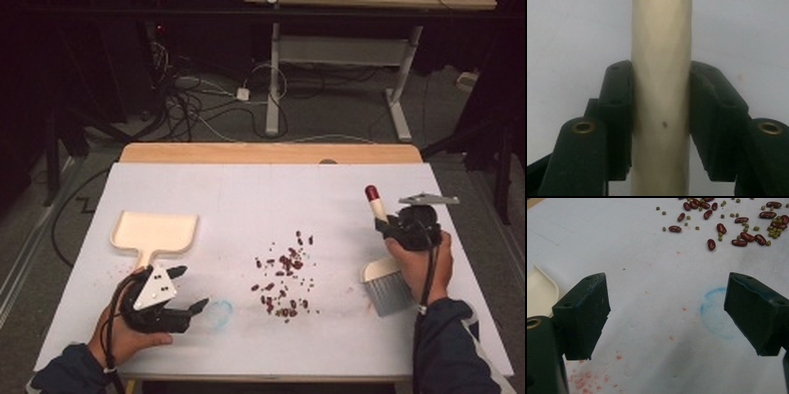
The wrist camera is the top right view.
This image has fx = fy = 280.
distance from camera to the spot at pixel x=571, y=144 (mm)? I'd say 66 mm.
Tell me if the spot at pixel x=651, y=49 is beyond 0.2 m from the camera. no
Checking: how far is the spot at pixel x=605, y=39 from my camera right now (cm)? About 20 cm from the camera.
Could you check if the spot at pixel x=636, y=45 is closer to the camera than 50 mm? no
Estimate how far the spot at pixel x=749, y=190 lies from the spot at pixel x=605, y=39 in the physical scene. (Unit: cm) Just about 15 cm.
